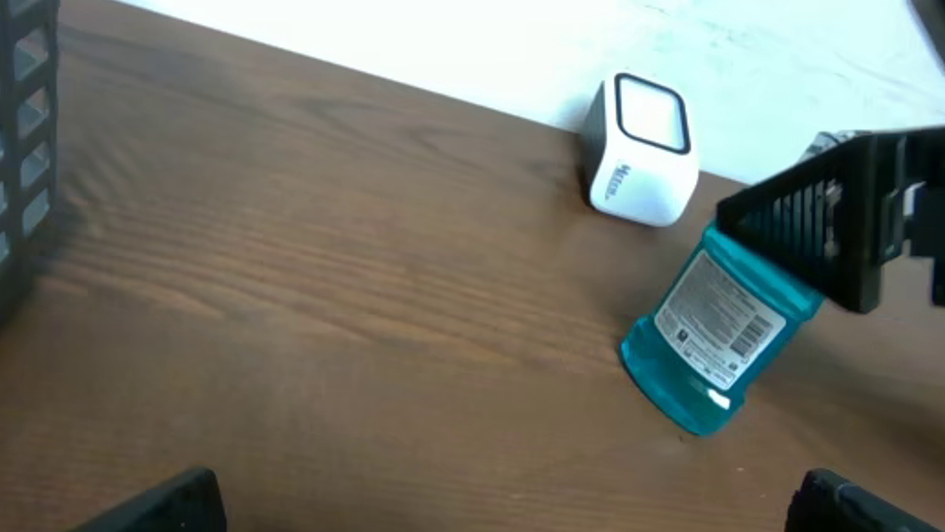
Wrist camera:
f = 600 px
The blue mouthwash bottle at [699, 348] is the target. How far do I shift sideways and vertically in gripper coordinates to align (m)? Right by 0.110 metres and down by 0.099 metres.
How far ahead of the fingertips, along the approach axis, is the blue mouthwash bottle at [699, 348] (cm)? 21.2 centimetres.
